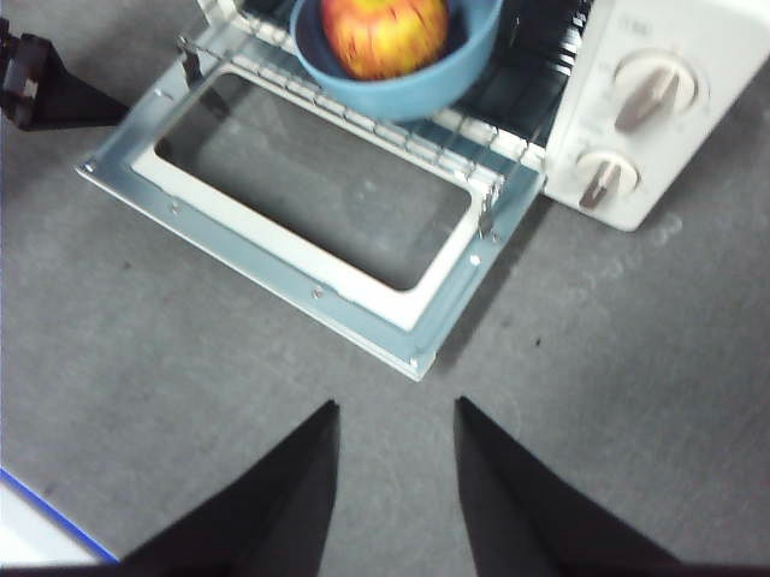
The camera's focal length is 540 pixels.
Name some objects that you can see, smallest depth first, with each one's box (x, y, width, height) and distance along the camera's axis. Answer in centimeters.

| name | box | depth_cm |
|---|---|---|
| blue bowl | [290, 0, 213, 121] | 28.5 |
| red yellow apple | [321, 0, 128, 81] | 29.2 |
| white toaster oven | [78, 0, 692, 380] | 40.4 |

